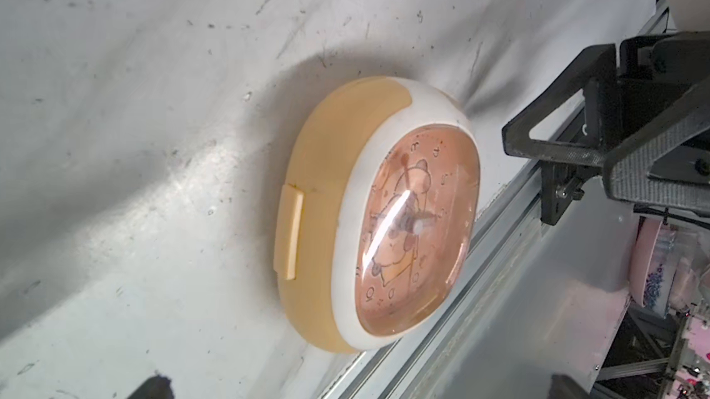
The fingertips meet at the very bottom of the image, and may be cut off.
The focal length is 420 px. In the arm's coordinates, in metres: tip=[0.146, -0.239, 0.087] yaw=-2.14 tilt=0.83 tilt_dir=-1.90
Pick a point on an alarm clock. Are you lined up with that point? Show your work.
Alarm clock: at (382, 178)
Where the gripper would land if lowered vertically: (195, 273)
Error right in the picture: about 0.053 m
Error up in the picture: about 0.027 m
Picture right, in the arm's axes = (cos(yaw), sin(yaw)) = (cos(-2.14), sin(-2.14)) = (-0.539, -0.842)
Picture up, in the arm's axes = (-sin(yaw), cos(yaw)) = (0.842, -0.539)
Move = error right * picture right + error up * picture up = 0.053 * (-0.539, -0.842) + 0.027 * (0.842, -0.539) = (-0.006, -0.059) m
New position = tip + move = (0.146, -0.239) + (-0.006, -0.059) = (0.140, -0.298) m
Distance to move = sqrt((-0.006)^2 + (-0.059)^2) = 0.059 m
Lined up (within 0.02 m)? 0.059 >= 0.02, so no
